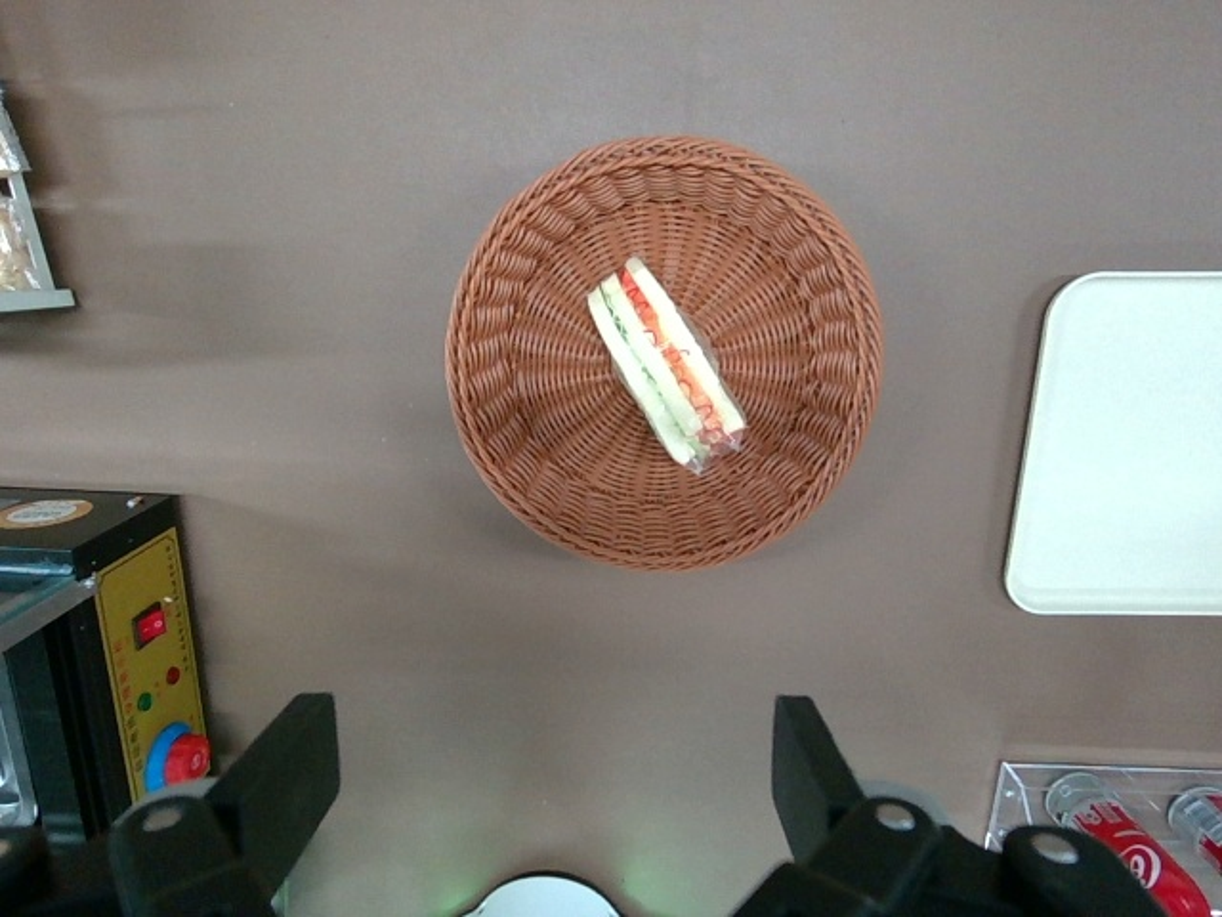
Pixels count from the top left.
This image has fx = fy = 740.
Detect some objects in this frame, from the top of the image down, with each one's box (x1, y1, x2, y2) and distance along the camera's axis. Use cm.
- brown wicker basket: [447, 138, 882, 569], 51.8 cm
- white rack: [0, 172, 74, 313], 52.6 cm
- plastic wrapped food: [588, 256, 747, 474], 46.0 cm
- white rectangular tray: [1006, 273, 1222, 615], 56.8 cm
- red soda can: [1046, 772, 1211, 917], 60.8 cm

